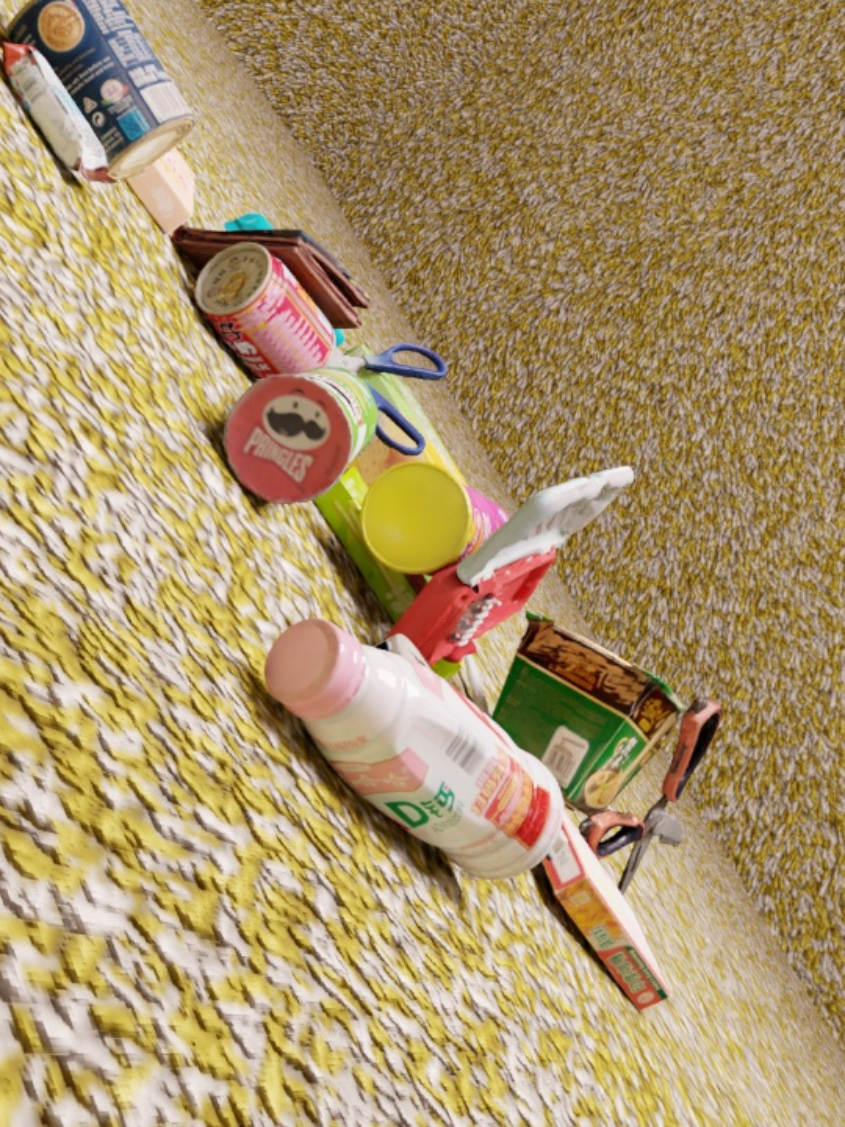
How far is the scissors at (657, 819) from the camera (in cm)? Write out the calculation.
Edges: (722, 710), (592, 849)
True size across the view ≈ 14.2 cm
Size in pixels = √((722 − 592)² + (849 − 710)²) = 190 px
Focal length ≈ 1440 px
Depth = focal length × true size ÷ size in pixels = 1440 × 14.2 ÷ 190 = 107.6 cm
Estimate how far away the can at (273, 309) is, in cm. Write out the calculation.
Edges: (221, 250), (316, 368)
True size across the view ≈ 10.7 cm
Size in pixels = √((316 − 221)² + (368 − 250)²) = 151 px
Depth = focal length × true size ÷ size in pixels = 1440 × 10.7 ÷ 151 = 102.0 cm
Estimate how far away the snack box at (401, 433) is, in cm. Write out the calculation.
Edges: (374, 354), (419, 587)
True size across the view ≈ 20.5 cm
Size in pixels = √((419 − 374)² + (587 − 354)²) = 237 px
Depth = focal length × true size ÷ size in pixels = 1440 × 20.5 ÷ 237 = 124.6 cm
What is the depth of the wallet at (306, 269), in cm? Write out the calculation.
Edges: (175, 230), (368, 304)
True size across the view ≈ 15.2 cm
Size in pixels = √((368 − 175)² + (304 − 230)²) = 207 px
Depth = focal length × true size ÷ size in pixels = 1440 × 15.2 ÷ 207 = 105.7 cm
